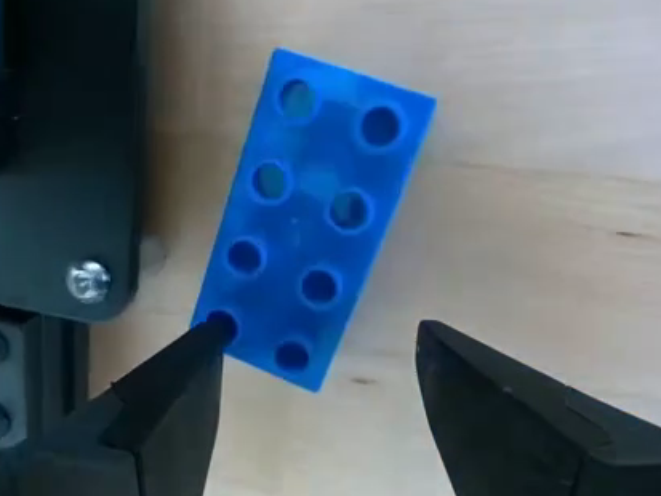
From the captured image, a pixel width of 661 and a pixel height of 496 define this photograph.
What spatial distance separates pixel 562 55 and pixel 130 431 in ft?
0.363

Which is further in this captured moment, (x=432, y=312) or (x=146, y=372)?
(x=432, y=312)

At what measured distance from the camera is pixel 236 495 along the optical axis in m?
0.156

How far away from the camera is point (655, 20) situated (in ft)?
0.366

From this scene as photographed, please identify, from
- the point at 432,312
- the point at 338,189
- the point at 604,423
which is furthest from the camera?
the point at 432,312

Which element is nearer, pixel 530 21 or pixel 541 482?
pixel 541 482

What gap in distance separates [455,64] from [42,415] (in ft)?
0.478

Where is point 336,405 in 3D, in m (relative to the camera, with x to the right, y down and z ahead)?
(0.001, 0.043, 0.143)

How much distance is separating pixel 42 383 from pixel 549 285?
138mm

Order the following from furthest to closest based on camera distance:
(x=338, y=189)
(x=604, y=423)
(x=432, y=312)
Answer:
(x=432, y=312) → (x=338, y=189) → (x=604, y=423)

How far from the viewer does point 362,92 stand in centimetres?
10.5

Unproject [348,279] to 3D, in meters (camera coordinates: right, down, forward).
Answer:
(0.003, 0.007, 0.112)

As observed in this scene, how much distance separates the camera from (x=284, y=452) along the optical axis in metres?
0.149

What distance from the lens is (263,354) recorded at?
0.116 metres

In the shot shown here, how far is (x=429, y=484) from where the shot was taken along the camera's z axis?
0.142 meters

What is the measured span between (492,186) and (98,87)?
3.65 inches

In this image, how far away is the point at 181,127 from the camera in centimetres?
13.6

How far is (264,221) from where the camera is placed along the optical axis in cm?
11.3

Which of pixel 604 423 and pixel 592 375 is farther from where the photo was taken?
pixel 592 375

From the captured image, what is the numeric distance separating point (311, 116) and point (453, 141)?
3.6 cm

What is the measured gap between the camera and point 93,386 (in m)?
0.159

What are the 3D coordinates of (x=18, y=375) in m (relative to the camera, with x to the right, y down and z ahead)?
(-0.090, 0.037, 0.137)
